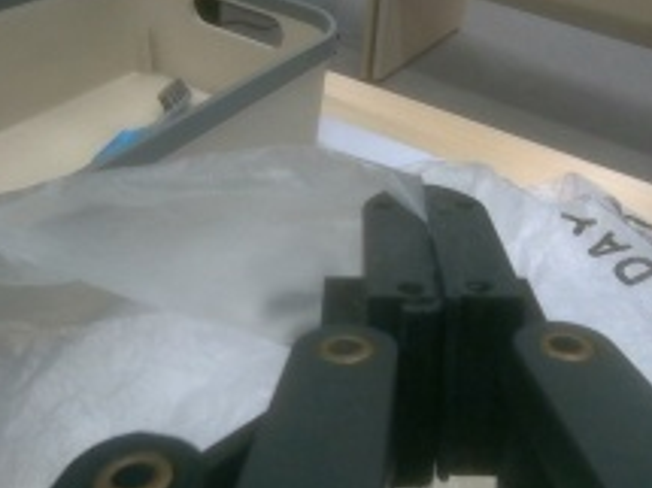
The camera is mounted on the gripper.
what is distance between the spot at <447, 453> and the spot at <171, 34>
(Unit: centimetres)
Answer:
46.5 cm.
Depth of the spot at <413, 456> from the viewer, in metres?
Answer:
0.081 m.
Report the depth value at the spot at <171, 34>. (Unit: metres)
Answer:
0.490 m.
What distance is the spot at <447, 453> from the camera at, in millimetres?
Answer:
82 mm.
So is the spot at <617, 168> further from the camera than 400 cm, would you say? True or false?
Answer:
False.
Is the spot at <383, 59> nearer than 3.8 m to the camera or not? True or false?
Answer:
True.
